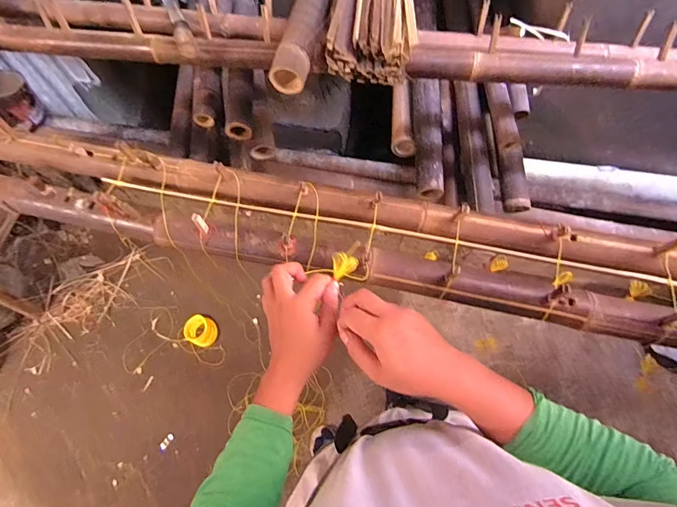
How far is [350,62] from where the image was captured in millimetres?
802

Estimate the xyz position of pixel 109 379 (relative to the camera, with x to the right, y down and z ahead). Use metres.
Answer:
(-0.881, 0.486, 1.486)

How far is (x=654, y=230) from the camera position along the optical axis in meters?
1.36

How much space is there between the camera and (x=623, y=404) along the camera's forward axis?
1.44 m

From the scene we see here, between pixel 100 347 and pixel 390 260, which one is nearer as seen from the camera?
pixel 390 260

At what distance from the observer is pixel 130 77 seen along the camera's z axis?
2.17 metres

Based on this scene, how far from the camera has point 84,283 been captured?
5.245ft

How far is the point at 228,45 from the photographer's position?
913 millimetres

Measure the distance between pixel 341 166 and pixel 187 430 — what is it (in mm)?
1131

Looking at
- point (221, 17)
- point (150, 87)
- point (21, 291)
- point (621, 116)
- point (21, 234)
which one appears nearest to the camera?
point (221, 17)

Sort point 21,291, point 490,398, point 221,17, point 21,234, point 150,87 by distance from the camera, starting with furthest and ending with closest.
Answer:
point 150,87
point 21,234
point 21,291
point 221,17
point 490,398

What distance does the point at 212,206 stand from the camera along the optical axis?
0.73 meters

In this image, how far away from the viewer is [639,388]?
1.49 meters

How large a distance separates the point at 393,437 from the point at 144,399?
4.315ft

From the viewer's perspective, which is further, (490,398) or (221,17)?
(221,17)

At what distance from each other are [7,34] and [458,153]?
129.6cm

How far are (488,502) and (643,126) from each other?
1634mm

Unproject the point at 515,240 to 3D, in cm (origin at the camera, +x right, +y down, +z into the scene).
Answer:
(33.5, -2.4, 73.0)

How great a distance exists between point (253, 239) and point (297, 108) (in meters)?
1.37

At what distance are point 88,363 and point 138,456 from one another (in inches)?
16.26

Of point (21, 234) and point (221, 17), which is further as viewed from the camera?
point (21, 234)

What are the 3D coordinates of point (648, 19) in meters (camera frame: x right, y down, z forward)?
(0.719, -0.543, 0.894)

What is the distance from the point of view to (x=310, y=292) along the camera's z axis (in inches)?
19.03
